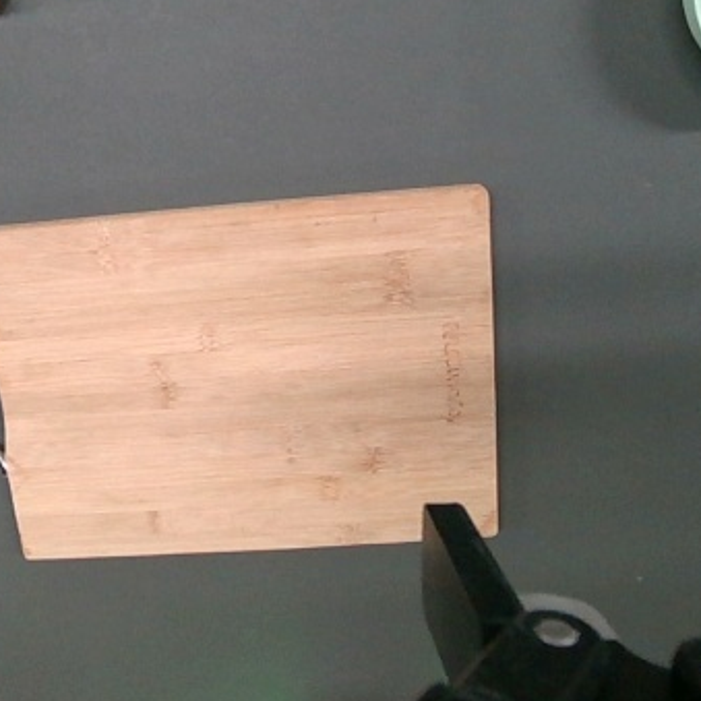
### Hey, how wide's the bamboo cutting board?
Looks like 32.5 centimetres.

